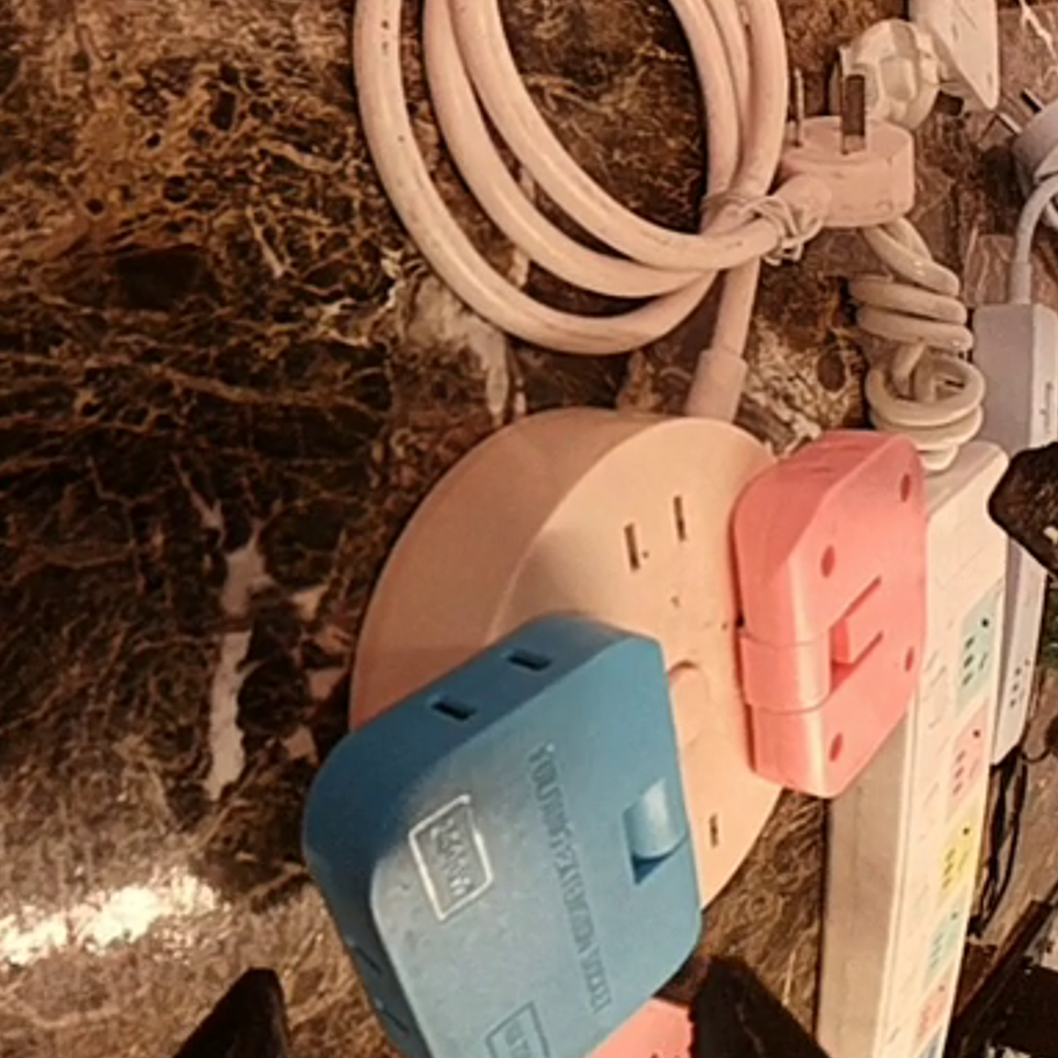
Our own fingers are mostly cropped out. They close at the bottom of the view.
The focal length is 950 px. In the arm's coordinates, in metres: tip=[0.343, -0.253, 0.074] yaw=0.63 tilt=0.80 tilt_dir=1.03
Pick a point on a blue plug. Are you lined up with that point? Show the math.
Blue plug: at (501, 849)
Going straight down, the gripper lands at: (408, 952)
Gap right in the picture ≈ 0.014 m
Gap up in the picture ≈ 0.009 m
Picture right, in the arm's axes = (cos(yaw), sin(yaw)) = (cos(0.63), sin(0.63)) = (0.808, 0.589)
Picture up, in the arm's axes = (-sin(yaw), cos(yaw)) = (-0.589, 0.808)
Move = gap right × picture right + gap up × picture up = 0.014 × (0.808, 0.589) + 0.009 × (-0.589, 0.808) = (0.006, 0.016) m
New position = tip + move = (0.343, -0.253) + (0.006, 0.016) = (0.349, -0.237) m
Distance to move = √(0.006² + 0.016²) = 0.017 m
Lined up (within 0.02 m)? 0.017 < 0.02, so yes
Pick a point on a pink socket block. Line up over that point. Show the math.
Pink socket block: at (832, 523)
Going straight down, the gripper lands at: (408, 952)
Gap right in the picture ≈ 0.092 m
Gap up in the picture ≈ 0.041 m
Picture right, in the arm's axes = (cos(yaw), sin(yaw)) = (cos(0.63), sin(0.63)) = (0.808, 0.589)
Picture up, in the arm's axes = (-sin(yaw), cos(yaw)) = (-0.589, 0.808)
Move = gap right × picture right + gap up × picture up = 0.092 × (0.808, 0.589) + 0.041 × (-0.589, 0.808) = (0.050, 0.087) m
New position = tip + move = (0.343, -0.253) + (0.050, 0.087) = (0.393, -0.166) m
Distance to move = √(0.050² + 0.087²) = 0.100 m
Already lined up (within 0.02 m)? 0.100 ≥ 0.02, so no
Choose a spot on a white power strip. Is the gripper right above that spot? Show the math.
White power strip: at (904, 832)
Going straight down, the gripper lands at: (408, 952)
Gap right in the picture ≈ 0.193 m
Gap up in the picture ≈ -0.066 m (measured in the arm's xy plane; from this camera angle, the point appears above the landing spot)
Picture right, in the arm's axes = (cos(yaw), sin(yaw)) = (cos(0.63), sin(0.63)) = (0.808, 0.589)
Picture up, in the arm's axes = (-sin(yaw), cos(yaw)) = (-0.589, 0.808)
Move = gap right × picture right + gap up × picture up = 0.193 × (0.808, 0.589) + (-0.066) × (-0.589, 0.808) = (0.195, 0.060) m
New position = tip + move = (0.343, -0.253) + (0.195, 0.060) = (0.538, -0.193) m
Distance to move = √(0.195² + 0.060²) = 0.204 m
Lined up (within 0.02 m)? 0.204 ≥ 0.02, so no
